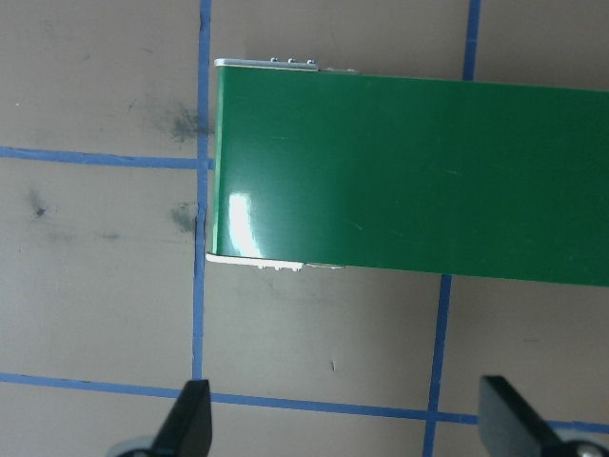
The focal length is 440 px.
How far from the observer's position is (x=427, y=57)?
1.301 ft

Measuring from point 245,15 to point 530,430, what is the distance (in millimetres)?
396

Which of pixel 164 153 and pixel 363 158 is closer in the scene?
pixel 363 158

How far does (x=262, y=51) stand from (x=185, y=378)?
0.331m

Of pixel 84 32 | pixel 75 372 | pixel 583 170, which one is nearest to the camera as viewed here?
pixel 583 170

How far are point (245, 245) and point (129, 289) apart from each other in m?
0.164

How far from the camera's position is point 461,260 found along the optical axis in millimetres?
348

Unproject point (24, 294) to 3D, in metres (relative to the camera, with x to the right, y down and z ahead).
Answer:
(-0.294, 0.071, 0.451)

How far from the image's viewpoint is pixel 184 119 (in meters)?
0.417

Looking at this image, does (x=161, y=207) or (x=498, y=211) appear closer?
(x=498, y=211)

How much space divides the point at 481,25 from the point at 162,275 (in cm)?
38.0

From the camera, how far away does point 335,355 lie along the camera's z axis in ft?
1.439

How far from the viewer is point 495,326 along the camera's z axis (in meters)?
0.425

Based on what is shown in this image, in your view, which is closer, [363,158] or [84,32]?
[363,158]

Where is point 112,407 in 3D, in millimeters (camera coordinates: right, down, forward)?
(-207, 190, 461)

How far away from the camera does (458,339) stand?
16.89 inches

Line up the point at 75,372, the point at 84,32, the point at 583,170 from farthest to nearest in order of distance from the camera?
the point at 75,372 → the point at 84,32 → the point at 583,170

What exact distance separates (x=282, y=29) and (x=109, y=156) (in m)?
0.204

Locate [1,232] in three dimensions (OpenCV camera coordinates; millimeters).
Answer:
(-312, 7, 443)

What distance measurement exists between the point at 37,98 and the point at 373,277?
0.368 metres

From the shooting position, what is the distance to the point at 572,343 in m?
0.423

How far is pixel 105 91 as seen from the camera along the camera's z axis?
41.8 centimetres

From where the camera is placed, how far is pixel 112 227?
1.428 ft
